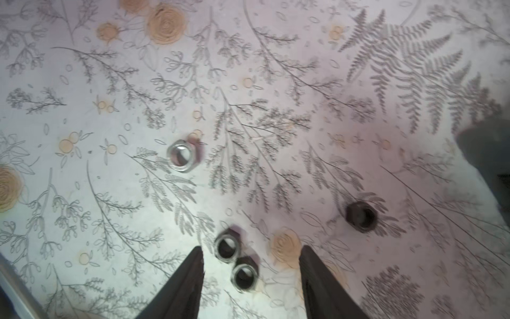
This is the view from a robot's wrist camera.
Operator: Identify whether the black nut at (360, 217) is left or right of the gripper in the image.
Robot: Right.
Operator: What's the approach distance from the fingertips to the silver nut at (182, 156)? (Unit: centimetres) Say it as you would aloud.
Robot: Seven centimetres.
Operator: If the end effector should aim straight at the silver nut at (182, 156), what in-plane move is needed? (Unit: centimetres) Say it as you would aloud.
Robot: Left: six centimetres, up: two centimetres.
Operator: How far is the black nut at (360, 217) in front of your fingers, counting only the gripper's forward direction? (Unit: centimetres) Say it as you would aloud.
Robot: Five centimetres.
